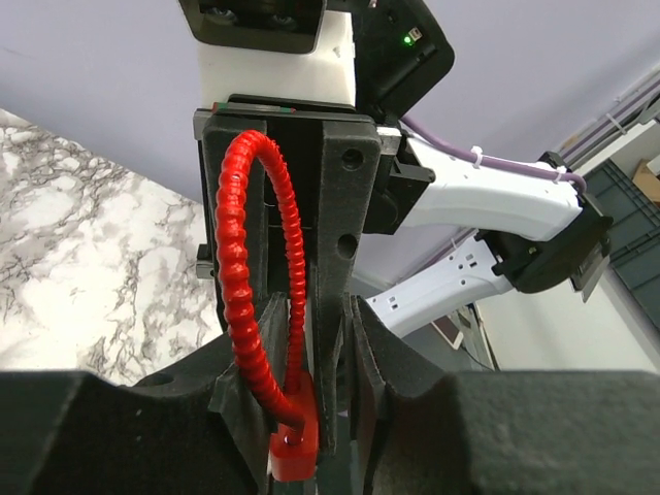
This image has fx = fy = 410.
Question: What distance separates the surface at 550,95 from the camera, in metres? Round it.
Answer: 0.62

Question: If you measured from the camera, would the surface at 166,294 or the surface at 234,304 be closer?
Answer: surface at 234,304

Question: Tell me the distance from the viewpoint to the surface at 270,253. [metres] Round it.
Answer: 0.17

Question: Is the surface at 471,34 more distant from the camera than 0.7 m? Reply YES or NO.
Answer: NO

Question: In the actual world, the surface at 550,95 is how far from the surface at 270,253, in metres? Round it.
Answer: 0.63

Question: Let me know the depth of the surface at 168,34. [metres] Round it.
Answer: 0.54

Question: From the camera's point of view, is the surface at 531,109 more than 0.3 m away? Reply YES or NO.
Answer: YES

